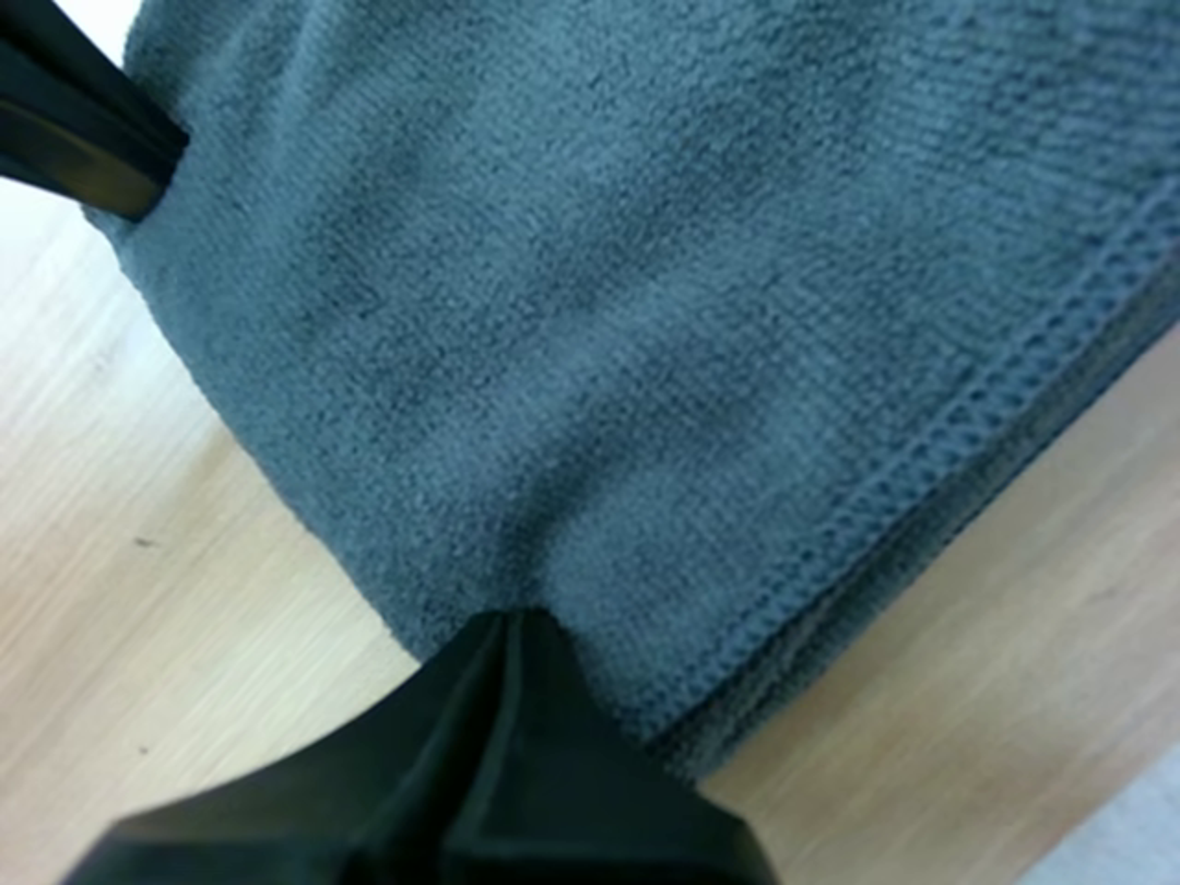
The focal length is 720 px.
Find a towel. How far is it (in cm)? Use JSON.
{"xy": [646, 297], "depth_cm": 10.9}
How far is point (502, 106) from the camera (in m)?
0.122
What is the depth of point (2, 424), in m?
0.183
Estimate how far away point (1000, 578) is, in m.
0.102
